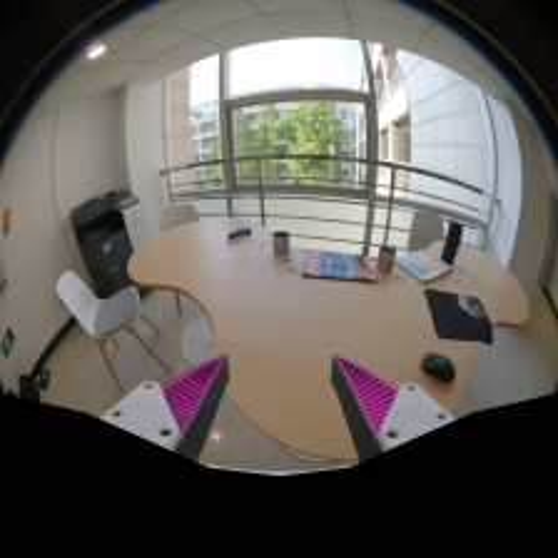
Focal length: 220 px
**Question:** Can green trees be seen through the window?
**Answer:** Yes, there are green trees outside the window.

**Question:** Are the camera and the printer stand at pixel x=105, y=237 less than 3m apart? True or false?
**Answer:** True

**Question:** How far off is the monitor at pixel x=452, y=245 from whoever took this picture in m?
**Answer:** Close to 0.789m.

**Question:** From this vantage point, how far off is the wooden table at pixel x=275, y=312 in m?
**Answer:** Roughly 0.632m.

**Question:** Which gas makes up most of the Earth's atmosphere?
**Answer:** Nitrogen

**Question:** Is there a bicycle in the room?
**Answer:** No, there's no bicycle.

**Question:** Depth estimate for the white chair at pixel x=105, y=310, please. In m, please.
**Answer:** The depth is 1.085m.

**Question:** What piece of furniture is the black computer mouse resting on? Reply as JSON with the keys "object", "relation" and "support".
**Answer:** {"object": "black computer mouse", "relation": "on", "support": "wooden table"}

